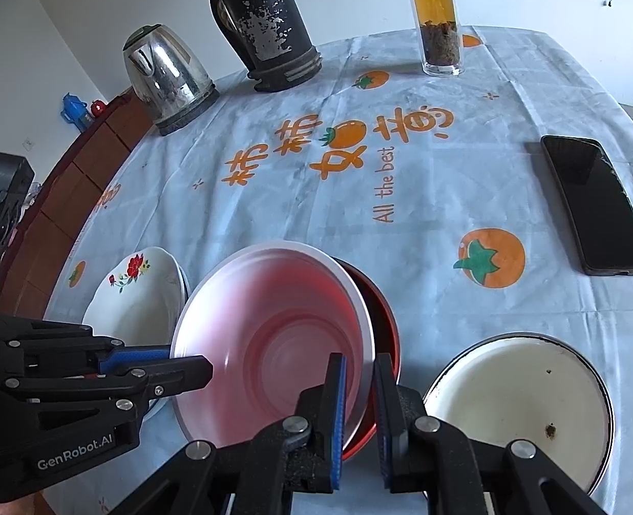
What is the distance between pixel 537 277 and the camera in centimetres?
18.6

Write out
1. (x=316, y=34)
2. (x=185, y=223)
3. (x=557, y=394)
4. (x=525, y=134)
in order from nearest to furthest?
(x=557, y=394) < (x=525, y=134) < (x=185, y=223) < (x=316, y=34)

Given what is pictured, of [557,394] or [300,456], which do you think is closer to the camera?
[300,456]

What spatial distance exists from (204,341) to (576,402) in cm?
21.6

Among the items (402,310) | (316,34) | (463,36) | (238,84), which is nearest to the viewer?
(402,310)

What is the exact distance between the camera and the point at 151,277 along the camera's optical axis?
0.290 metres

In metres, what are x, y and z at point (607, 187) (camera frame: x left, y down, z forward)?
(-0.260, -0.072, 0.190)

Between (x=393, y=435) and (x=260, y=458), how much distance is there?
3.4 centimetres

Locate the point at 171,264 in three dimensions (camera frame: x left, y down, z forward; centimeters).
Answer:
(13.2, 0.5, 26.6)

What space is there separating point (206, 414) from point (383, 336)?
0.103 m

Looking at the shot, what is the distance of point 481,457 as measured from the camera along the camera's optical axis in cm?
6.0

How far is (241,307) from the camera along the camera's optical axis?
0.183 metres

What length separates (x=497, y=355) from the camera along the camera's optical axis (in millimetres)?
140

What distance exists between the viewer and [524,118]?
278 millimetres

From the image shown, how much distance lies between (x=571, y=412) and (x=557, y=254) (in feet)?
0.401

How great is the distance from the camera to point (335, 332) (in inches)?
6.58

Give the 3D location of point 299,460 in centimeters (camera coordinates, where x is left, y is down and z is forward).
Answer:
(0.6, 5.1, 6.7)

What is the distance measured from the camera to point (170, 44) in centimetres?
48.8

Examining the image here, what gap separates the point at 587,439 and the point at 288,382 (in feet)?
0.570

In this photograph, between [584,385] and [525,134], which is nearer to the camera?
[584,385]

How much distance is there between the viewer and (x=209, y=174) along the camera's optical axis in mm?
412

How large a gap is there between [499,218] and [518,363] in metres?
0.128
